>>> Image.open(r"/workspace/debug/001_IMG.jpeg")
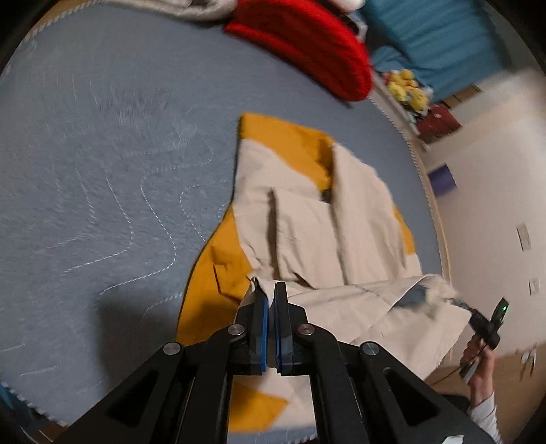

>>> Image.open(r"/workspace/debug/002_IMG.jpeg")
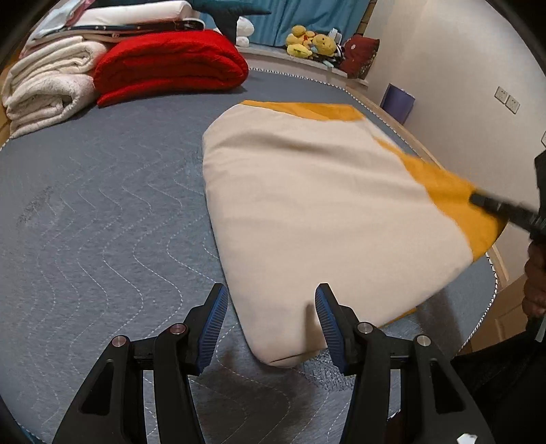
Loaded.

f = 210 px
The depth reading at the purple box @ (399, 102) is 37.8 inches.
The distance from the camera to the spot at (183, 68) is 18.8 inches.
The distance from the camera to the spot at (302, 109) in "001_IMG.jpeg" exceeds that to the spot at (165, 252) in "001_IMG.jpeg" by 10.4 inches.
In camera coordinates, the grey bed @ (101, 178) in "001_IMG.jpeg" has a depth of 7.0 inches.
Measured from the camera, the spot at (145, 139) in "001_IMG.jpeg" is 8.7 inches away.
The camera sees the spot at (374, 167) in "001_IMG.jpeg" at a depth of 23.8 inches.
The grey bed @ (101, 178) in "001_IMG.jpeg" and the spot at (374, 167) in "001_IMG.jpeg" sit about 27.6 inches from each other.
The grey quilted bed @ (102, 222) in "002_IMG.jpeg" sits 9.6 inches from the camera.
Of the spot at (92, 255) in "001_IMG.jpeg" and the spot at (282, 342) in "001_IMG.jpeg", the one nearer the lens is the spot at (282, 342) in "001_IMG.jpeg".
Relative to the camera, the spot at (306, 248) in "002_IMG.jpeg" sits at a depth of 7.1 inches.
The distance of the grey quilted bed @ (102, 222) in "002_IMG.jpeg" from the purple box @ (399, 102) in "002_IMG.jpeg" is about 60.2 inches.
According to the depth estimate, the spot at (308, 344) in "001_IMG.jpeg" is 2.8 inches from the camera.
